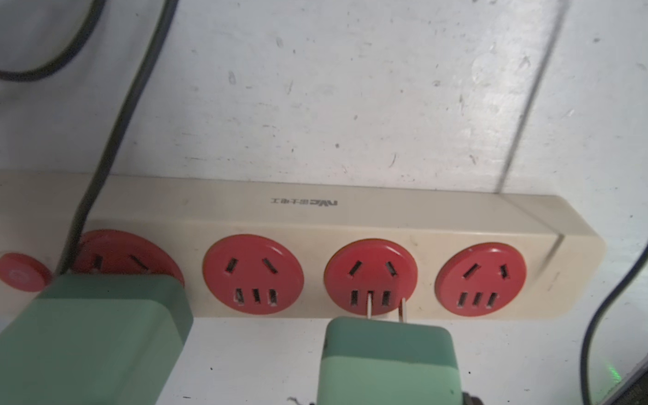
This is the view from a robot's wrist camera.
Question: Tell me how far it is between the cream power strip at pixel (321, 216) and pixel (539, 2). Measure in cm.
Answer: about 9.8 cm

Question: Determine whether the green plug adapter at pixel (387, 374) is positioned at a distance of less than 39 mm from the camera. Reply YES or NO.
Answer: NO

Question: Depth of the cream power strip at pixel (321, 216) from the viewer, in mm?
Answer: about 110 mm

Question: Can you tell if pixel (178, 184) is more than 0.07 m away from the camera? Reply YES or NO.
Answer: YES

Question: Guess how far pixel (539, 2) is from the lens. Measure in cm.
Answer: about 10.2 cm

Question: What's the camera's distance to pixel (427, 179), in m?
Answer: about 0.132 m

